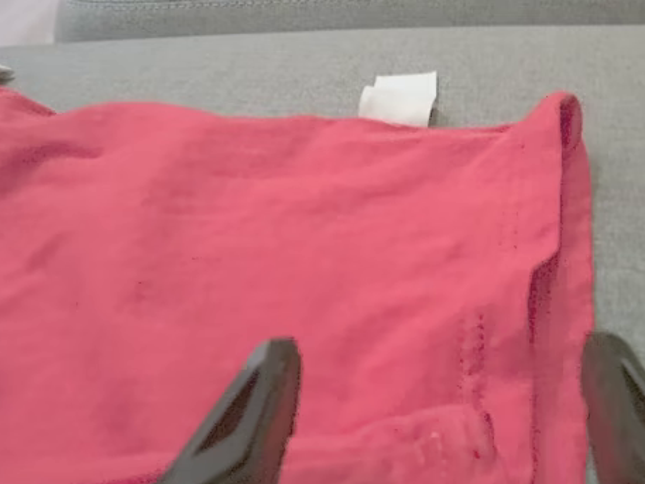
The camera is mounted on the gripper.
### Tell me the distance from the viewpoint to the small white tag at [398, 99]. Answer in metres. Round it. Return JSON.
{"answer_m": 0.26}

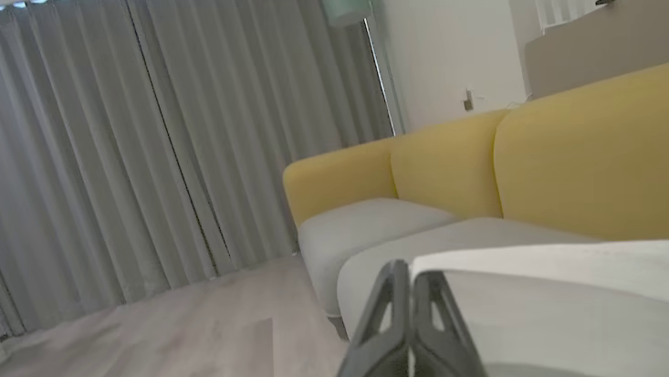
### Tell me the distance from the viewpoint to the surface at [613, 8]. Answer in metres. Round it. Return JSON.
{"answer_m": 1.16}

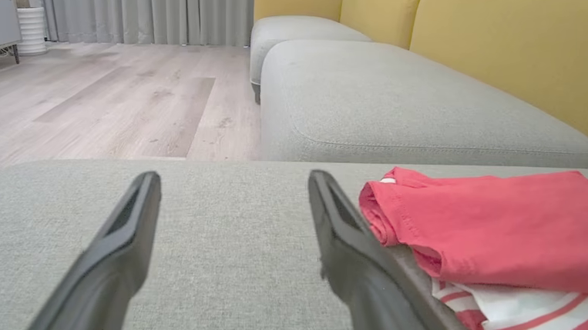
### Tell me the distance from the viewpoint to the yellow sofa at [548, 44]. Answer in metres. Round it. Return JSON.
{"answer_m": 0.90}

